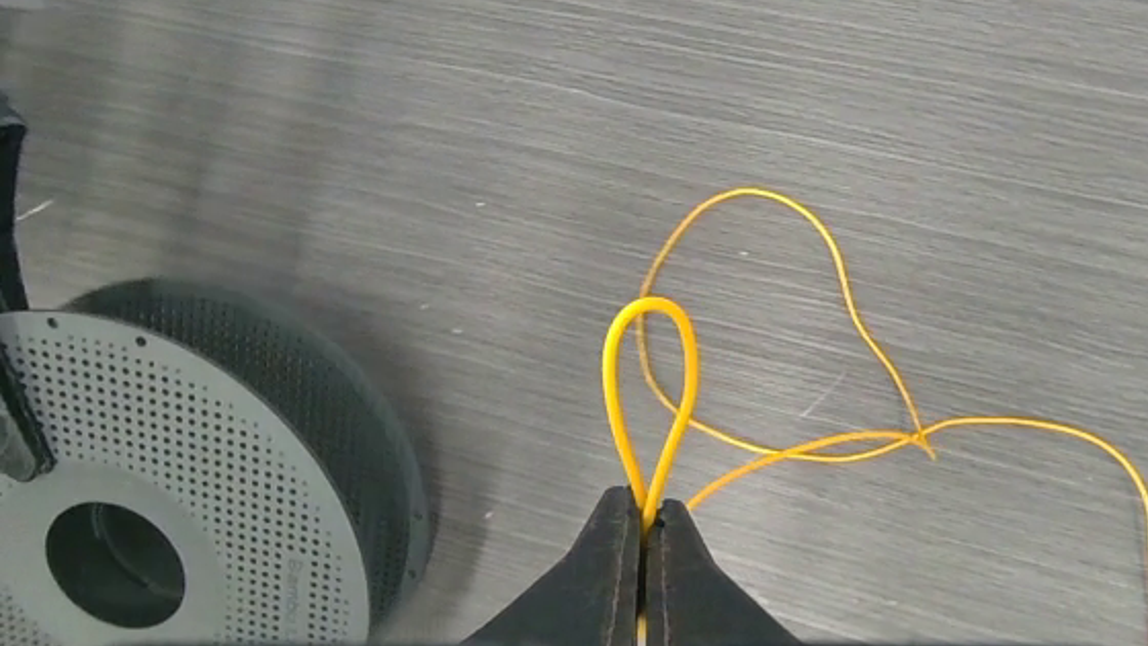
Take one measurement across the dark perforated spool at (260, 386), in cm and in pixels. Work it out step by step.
Actual size ≈ 16.8 cm
Edge pixels: (155, 279), (427, 557)
Size in the image = √((427 − 155)² + (557 − 279)²) = 389 px
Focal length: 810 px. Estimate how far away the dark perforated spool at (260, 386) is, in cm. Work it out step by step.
Distance from the camera = focal length × actual size ÷ size in the image = 810 × 16.8 ÷ 389 = 35.0 cm
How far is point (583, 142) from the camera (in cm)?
39.4
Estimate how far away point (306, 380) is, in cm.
33.2
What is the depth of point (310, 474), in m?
0.30
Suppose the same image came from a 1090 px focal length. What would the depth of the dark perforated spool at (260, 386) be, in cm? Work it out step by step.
Distance from the camera = focal length × actual size ÷ size in the image = 1090 × 16.8 ÷ 389 = 47.1 cm
